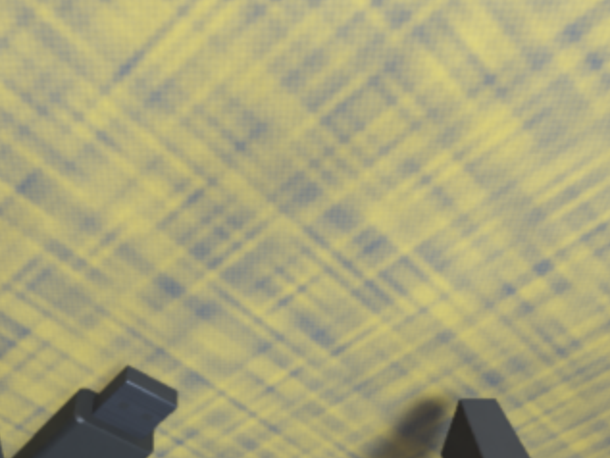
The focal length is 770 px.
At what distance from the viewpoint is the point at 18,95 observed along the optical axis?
109 millimetres

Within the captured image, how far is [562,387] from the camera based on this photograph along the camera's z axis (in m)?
0.16

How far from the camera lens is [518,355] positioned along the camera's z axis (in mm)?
153

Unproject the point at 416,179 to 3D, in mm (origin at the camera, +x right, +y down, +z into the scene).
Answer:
(18, -8, 127)

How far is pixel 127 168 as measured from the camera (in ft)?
0.39

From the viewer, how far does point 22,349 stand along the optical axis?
13.8 cm

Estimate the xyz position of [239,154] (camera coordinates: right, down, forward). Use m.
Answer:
(-0.010, -0.012, 0.120)

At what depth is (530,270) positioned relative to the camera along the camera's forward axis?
0.14m

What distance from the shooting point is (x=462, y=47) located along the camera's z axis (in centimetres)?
11.5

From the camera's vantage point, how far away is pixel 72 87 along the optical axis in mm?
110

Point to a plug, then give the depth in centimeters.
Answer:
(83, 451), 14.3 centimeters
